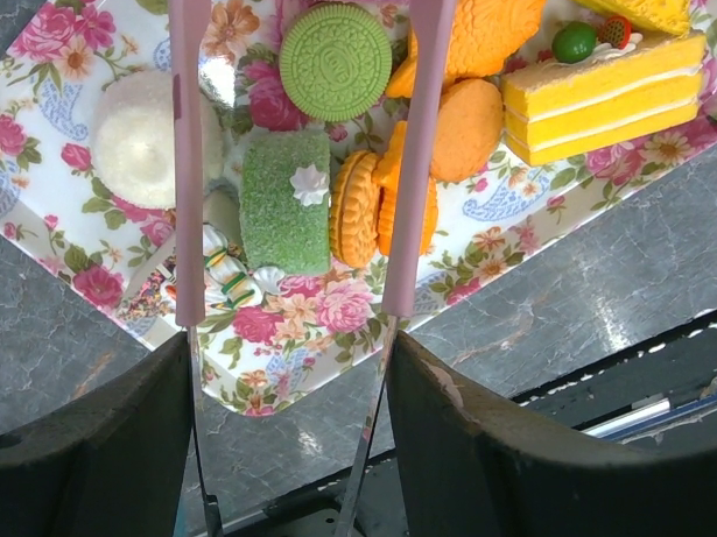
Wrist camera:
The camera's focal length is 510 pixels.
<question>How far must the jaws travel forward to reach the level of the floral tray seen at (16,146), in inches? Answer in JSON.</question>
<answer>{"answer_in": 4.2}</answer>
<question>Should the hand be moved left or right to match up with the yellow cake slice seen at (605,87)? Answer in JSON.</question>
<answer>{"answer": "right"}</answer>
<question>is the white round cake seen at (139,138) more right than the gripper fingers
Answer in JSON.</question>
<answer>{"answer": false}</answer>
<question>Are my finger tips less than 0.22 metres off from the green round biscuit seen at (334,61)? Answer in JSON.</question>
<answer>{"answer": true}</answer>
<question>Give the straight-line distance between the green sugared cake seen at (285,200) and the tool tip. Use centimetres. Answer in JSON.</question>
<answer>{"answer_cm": 6.0}</answer>
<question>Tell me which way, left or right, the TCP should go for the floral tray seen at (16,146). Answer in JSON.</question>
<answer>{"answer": "left"}</answer>
